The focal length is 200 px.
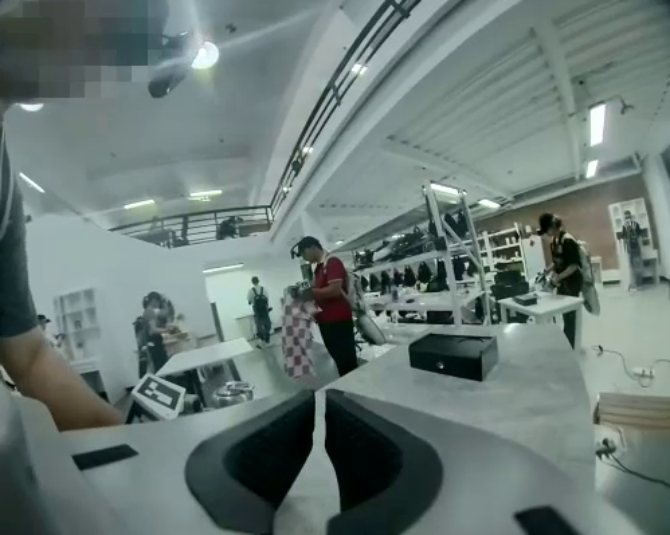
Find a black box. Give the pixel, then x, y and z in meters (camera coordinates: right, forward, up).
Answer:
(453, 354), at (0.331, 0.489, -0.233)

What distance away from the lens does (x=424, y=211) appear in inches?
68.94

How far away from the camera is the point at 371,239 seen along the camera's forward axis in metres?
2.662

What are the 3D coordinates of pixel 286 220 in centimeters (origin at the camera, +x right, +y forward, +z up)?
(-97.0, 402.8, 96.4)

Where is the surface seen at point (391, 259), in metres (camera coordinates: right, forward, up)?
(0.549, 1.958, 0.082)

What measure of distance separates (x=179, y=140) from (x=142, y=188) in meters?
2.389

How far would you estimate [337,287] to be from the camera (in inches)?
64.86

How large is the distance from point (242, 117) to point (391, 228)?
14.743 ft

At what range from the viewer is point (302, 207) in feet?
10.514

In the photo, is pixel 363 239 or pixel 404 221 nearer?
pixel 404 221

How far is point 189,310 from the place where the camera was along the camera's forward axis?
2923 mm

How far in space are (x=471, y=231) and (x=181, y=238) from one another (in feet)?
20.040

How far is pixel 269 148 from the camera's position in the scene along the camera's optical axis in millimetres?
5214

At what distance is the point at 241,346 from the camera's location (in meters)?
1.440

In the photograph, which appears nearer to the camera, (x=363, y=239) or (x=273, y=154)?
(x=363, y=239)

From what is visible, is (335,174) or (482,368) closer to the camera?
(482,368)

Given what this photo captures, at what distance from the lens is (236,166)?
5.785 m

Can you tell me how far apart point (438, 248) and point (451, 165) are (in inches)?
95.07
